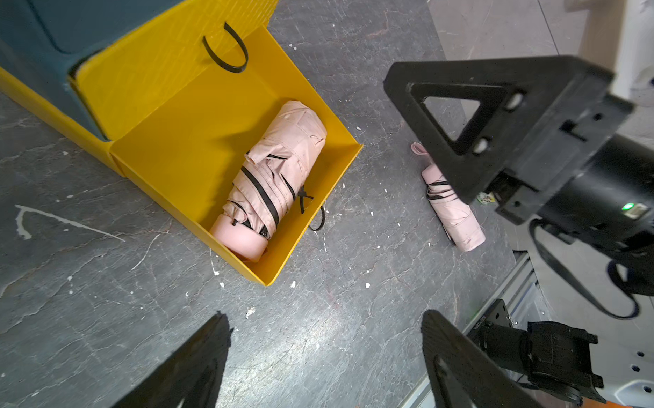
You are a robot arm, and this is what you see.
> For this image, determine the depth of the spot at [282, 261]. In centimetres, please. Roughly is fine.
It's 20 cm away.
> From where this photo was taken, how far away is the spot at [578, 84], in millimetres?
Maybe 84 mm.
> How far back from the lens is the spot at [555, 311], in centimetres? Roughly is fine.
That's 63 cm.
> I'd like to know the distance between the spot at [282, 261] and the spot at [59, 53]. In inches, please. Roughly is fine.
Roughly 6 in in a straight line.
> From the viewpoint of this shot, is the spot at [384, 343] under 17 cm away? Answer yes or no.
no
